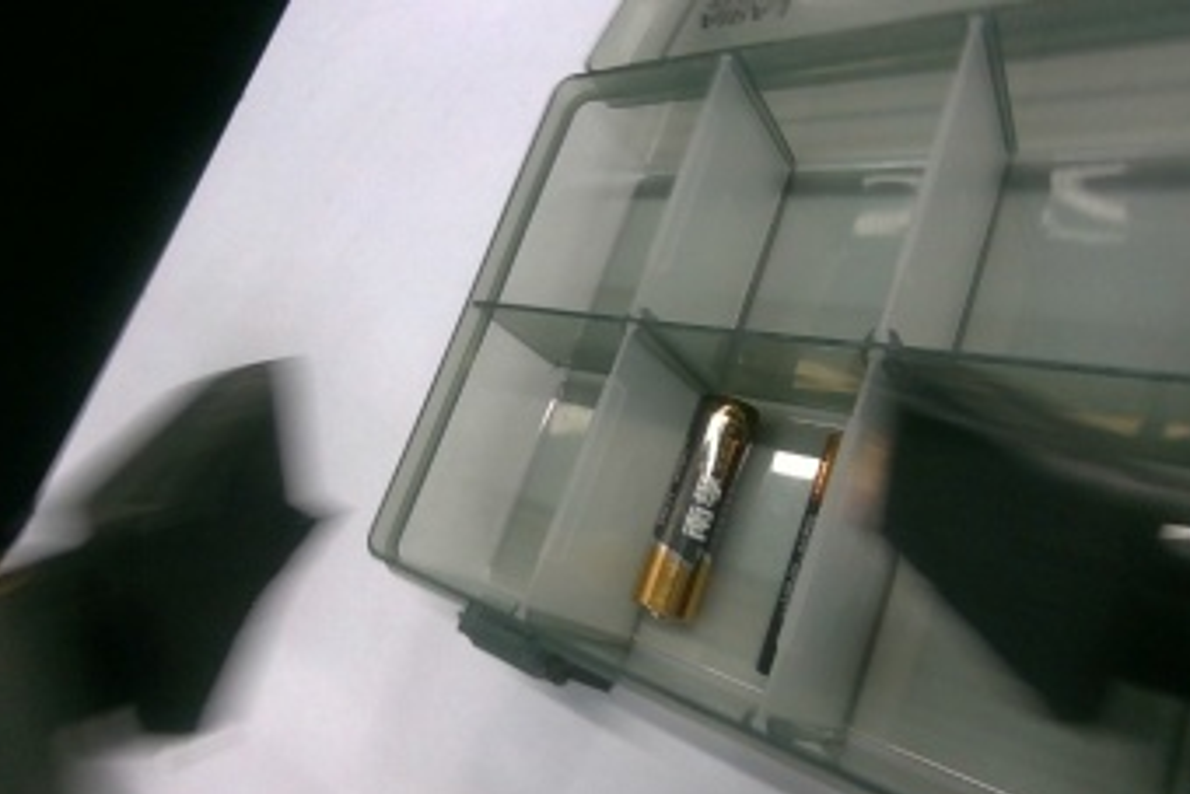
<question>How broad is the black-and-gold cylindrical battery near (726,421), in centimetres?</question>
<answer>1.3 centimetres</answer>
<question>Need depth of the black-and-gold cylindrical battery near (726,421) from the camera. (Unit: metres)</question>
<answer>0.167 metres</answer>
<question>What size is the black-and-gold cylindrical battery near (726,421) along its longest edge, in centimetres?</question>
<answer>4.9 centimetres</answer>
